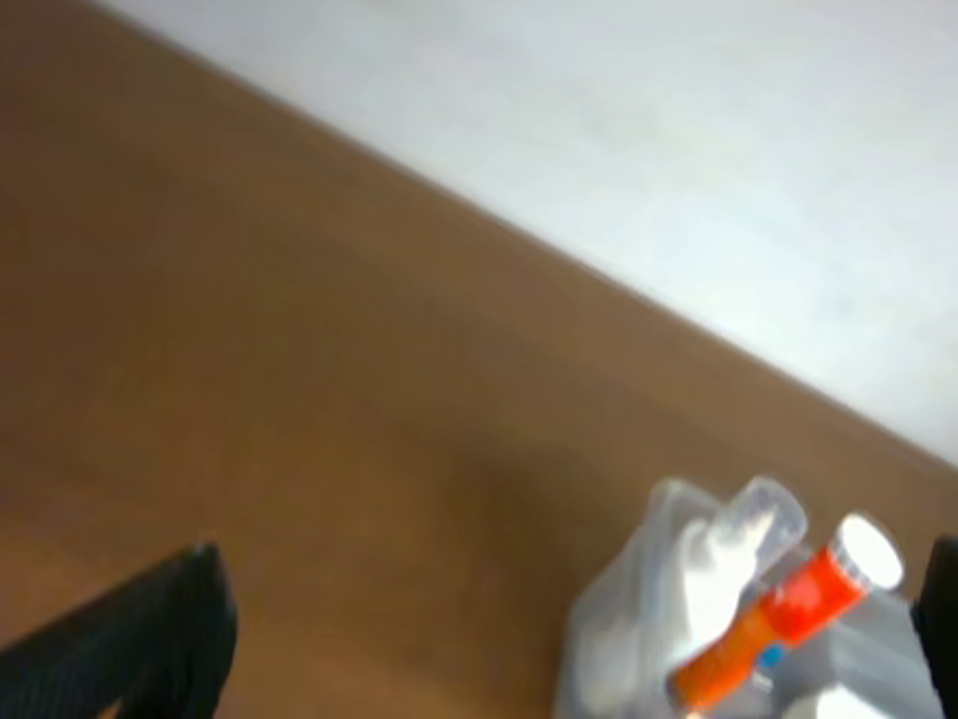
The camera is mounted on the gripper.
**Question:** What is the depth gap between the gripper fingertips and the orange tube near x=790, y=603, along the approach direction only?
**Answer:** 0.177 m

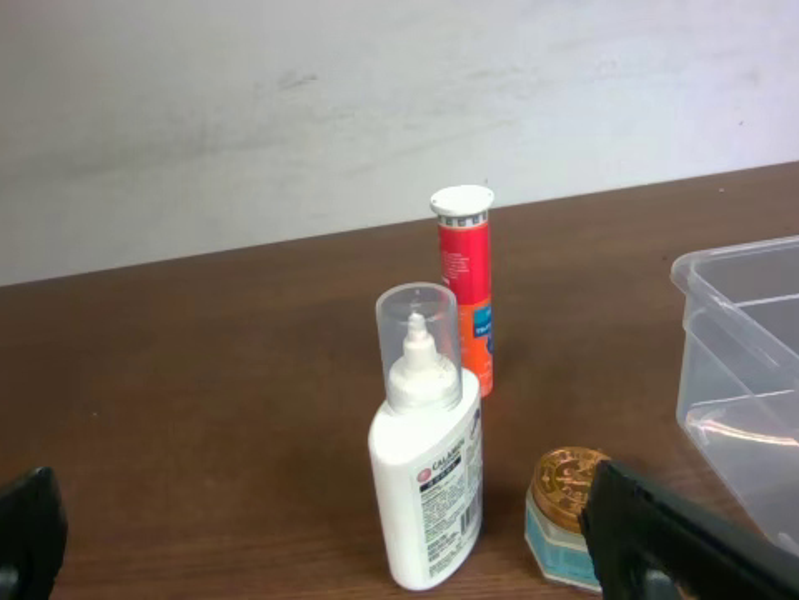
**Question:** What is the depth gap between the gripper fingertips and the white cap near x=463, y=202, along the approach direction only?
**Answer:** 0.216 m

